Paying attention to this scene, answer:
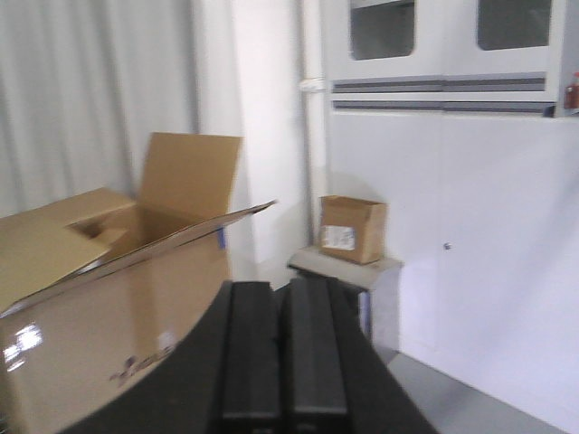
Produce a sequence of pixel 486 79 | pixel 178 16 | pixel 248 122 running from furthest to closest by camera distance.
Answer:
pixel 248 122 > pixel 178 16 > pixel 486 79

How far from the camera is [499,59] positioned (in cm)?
110.8

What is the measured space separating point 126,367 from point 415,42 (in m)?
1.105

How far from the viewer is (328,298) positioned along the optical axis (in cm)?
10.2

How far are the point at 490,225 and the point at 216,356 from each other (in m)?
1.299

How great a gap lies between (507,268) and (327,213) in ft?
1.852

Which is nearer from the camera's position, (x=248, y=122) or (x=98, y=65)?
(x=98, y=65)

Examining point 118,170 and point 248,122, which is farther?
point 248,122

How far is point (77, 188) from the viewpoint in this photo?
145.3cm

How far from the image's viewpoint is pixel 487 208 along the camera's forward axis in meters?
1.231

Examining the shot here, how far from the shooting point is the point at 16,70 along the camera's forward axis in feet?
4.118

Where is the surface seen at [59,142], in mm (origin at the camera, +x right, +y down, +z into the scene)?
(-675, -167, 1376)

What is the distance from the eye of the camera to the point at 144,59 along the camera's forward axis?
1413 mm

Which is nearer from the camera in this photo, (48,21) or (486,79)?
(486,79)

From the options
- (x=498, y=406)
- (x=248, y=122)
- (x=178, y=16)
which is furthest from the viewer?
(x=248, y=122)

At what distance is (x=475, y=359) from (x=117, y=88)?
1.385 m

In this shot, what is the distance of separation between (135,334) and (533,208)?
0.997 metres

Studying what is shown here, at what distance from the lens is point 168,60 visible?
1.460 meters

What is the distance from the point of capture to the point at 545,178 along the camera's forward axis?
109.7 cm

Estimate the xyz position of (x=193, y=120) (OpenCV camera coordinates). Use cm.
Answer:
(-30.2, -26.5, 155.3)

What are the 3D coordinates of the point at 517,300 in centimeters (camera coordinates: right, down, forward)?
(64.9, 28.5, 123.6)

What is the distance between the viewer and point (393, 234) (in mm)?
1505

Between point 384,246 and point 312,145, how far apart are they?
1.521 feet
